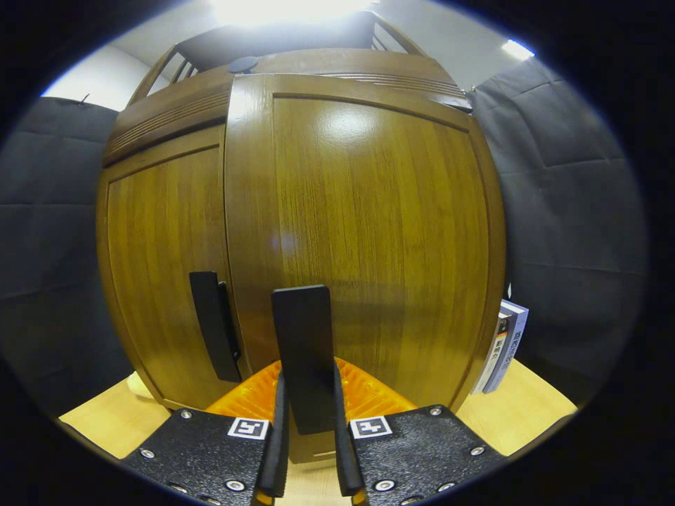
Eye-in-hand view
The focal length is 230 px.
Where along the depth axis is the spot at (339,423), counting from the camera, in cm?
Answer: about 6.8 cm
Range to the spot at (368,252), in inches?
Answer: about 8.1 in
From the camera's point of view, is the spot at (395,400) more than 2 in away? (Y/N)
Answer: Y
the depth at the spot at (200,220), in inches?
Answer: about 8.6 in
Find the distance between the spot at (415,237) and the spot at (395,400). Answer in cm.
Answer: about 17.0 cm
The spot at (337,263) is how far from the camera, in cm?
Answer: about 20.0 cm
